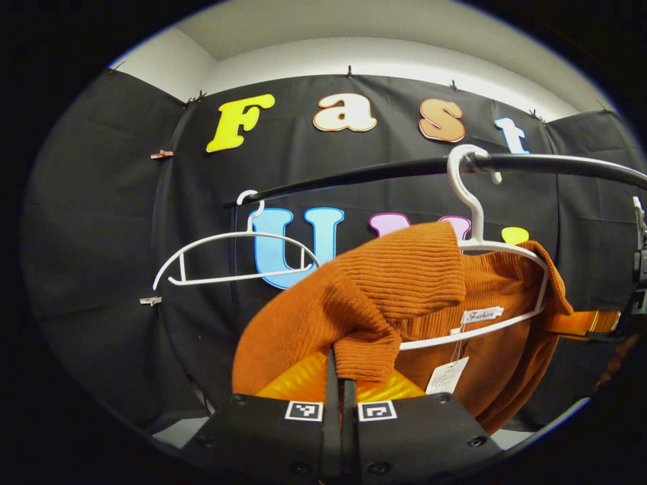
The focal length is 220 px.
Q: what is distance of the paper tag at (446, 375) to the camera
A: 157 millimeters
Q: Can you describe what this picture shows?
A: A wide-angle wrist camera view shows a robot gripper at an orange garment on a white hanger, with a second white hanger on a dark rail and colorful letters on a black cloth backdrop.
Q: ok so point (515, 211) and point (282, 354), which one is further away from the camera in this shot
A: point (515, 211)
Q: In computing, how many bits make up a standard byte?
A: A standard byte is made up of eight bits.
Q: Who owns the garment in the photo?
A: I can't tell who owns it from the photo.
Q: Which lies at a shorter distance from the camera: point (479, 187) or the orange ribbed sweater at (395, 297)?
A: the orange ribbed sweater at (395, 297)
Q: the depth at point (456, 168)?
A: 131 millimeters
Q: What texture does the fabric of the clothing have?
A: It has a ribbed texture with raised lines.
